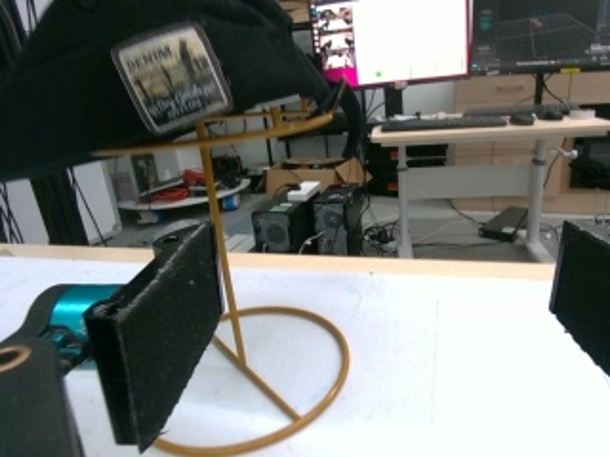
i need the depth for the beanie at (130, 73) around 0.5 ft
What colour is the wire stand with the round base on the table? Golden brown
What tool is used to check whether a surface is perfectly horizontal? A spirit level
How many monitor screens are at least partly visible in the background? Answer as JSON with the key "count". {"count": 2}
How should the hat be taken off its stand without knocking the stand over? Lift it gently straight up
